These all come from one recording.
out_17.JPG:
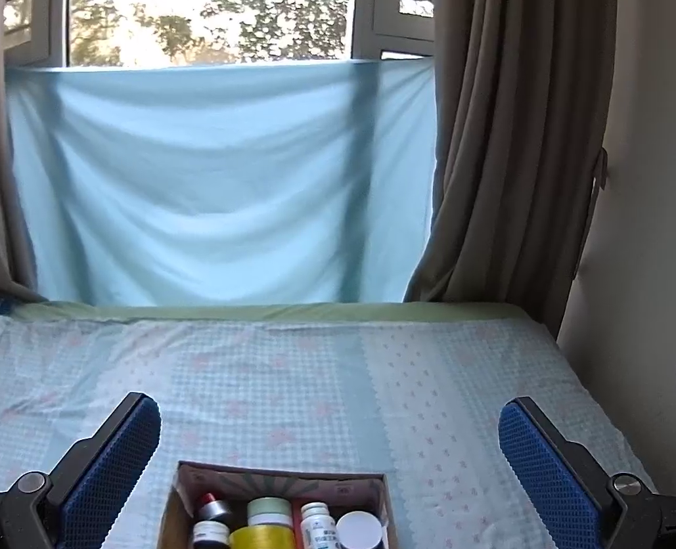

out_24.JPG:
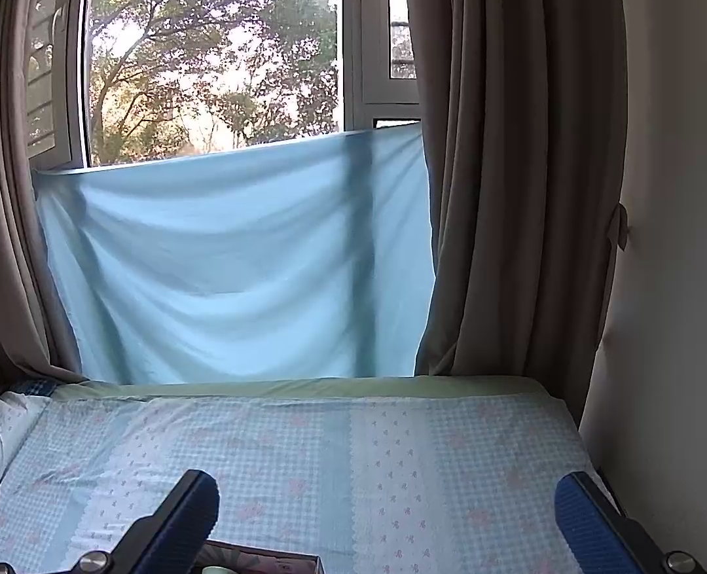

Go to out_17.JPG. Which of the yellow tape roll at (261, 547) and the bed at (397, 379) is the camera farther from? the bed
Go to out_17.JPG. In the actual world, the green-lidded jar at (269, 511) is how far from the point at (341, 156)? around 0.907 m
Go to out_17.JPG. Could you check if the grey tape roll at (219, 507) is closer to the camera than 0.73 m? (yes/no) yes
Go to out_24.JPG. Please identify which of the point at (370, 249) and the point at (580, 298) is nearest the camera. the point at (580, 298)
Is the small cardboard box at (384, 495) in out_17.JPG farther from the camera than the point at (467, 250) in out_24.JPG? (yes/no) no
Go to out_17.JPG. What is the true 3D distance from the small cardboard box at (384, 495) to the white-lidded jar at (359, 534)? around 0.071 m
